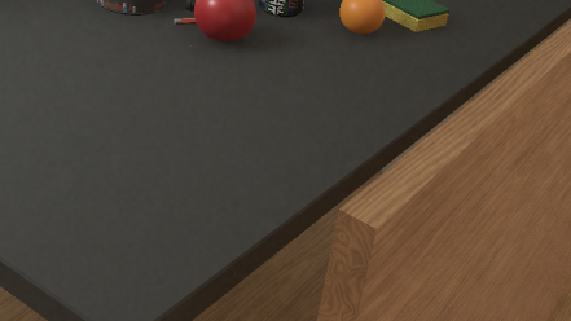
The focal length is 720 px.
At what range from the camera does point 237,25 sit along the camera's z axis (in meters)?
0.870

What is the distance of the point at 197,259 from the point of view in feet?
1.876

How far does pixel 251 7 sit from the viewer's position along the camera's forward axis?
880 mm

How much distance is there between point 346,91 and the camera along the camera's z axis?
837mm

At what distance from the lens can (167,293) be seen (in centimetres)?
53.9

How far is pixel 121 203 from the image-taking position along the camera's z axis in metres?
0.619

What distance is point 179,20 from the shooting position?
92.8cm

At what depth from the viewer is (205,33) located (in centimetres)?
88.7
